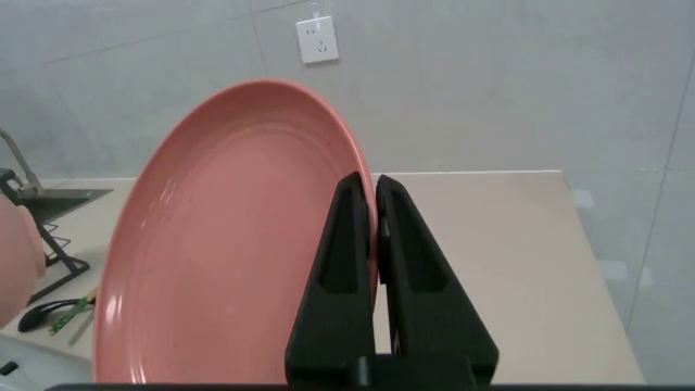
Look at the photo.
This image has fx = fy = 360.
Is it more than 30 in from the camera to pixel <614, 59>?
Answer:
No.
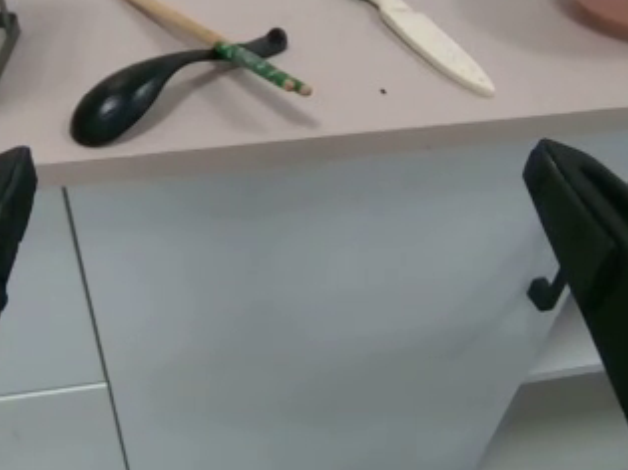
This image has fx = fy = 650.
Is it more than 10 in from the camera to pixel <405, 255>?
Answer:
Yes.
